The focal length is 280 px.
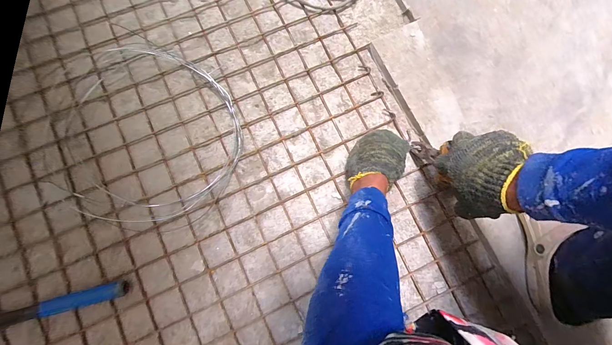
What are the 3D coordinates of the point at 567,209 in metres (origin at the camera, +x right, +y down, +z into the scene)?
(0.241, 0.034, 0.255)

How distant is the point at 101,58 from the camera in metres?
0.54

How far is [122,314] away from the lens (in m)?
0.47

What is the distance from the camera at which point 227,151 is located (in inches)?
20.95

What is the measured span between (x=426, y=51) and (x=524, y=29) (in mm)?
226

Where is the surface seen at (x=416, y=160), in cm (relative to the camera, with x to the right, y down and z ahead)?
(21.7, -2.4, 54.8)

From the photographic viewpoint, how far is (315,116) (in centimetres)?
55.9

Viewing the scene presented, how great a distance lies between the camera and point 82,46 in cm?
54.8

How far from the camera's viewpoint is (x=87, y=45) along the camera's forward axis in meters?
0.55

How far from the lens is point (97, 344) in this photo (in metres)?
0.45

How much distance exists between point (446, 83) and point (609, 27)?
40.7 centimetres

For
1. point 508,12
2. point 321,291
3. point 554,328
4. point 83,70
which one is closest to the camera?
point 321,291

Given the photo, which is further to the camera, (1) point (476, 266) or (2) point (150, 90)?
(2) point (150, 90)

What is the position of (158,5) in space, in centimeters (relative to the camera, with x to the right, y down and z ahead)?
(-31.1, -35.2, 58.5)

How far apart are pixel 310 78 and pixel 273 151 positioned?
0.17 m

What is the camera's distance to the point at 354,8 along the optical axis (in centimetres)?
61.1

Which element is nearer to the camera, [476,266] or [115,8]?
[476,266]

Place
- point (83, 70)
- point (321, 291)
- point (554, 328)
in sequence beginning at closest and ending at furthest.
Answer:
point (321, 291) < point (554, 328) < point (83, 70)

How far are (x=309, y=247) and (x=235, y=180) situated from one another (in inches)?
7.32

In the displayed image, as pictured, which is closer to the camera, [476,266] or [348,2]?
[476,266]

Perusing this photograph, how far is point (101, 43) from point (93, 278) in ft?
1.51

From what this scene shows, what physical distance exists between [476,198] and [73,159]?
65.6 centimetres

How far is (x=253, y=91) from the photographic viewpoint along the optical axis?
56.6 centimetres
